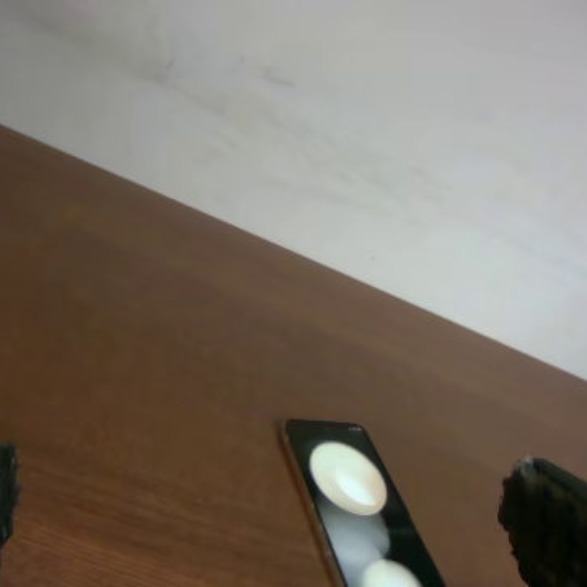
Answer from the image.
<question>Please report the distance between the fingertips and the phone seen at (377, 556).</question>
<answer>0.249 meters.</answer>
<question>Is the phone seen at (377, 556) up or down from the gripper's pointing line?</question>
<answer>Down.</answer>
